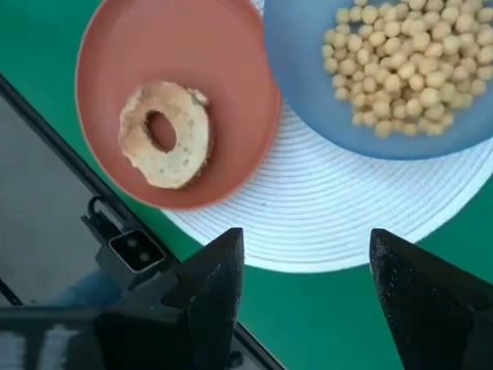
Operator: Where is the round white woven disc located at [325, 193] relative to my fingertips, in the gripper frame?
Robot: 3.2 centimeters to the right, 5.0 centimeters down and 16.7 centimeters forward
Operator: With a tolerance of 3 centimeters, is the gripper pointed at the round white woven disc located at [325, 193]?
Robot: No
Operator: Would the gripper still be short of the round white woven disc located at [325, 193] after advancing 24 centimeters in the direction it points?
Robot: No
